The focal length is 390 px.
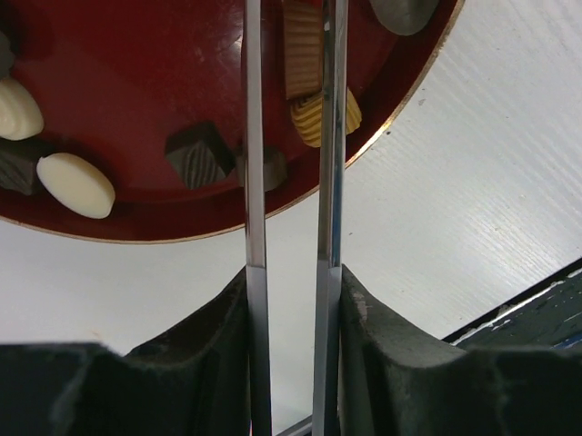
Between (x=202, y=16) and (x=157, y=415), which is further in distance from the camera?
(x=202, y=16)

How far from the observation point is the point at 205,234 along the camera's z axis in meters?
0.205

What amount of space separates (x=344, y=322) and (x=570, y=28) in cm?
16.2

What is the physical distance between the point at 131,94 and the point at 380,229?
0.492 ft

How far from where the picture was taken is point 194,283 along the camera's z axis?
0.871ft

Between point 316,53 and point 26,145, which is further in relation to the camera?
point 26,145

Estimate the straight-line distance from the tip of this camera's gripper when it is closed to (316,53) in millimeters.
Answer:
83

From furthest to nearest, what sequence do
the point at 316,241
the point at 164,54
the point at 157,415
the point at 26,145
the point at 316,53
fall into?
the point at 316,241, the point at 26,145, the point at 164,54, the point at 316,53, the point at 157,415

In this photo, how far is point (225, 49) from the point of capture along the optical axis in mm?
171

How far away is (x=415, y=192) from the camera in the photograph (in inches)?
8.41

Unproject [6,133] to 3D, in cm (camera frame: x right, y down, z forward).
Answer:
(-13.3, -4.0, 18.6)

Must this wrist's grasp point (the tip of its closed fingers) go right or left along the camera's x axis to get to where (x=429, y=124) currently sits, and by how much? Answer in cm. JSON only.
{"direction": "right", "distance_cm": 6.6}

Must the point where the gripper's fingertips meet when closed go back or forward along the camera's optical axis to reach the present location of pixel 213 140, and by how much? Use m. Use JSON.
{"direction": "forward", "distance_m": 0.039}

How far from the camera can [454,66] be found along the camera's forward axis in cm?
17.3

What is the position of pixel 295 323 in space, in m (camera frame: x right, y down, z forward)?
(0.003, 0.077, 0.286)

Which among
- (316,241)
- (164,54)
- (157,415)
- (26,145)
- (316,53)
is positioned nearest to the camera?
(157,415)

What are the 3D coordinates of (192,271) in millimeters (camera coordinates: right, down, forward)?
(-64, 35, 259)

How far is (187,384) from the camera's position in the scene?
0.153 ft

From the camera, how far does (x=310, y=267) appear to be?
252mm

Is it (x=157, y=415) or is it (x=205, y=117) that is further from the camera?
(x=205, y=117)

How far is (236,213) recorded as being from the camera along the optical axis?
0.668 feet

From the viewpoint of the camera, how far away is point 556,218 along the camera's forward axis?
219 mm

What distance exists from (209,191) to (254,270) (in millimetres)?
106

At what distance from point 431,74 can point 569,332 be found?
225mm

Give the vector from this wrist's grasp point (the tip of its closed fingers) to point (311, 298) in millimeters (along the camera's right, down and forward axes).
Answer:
(12, 36, 120)

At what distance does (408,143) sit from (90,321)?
0.258 m

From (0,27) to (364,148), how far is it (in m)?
0.154
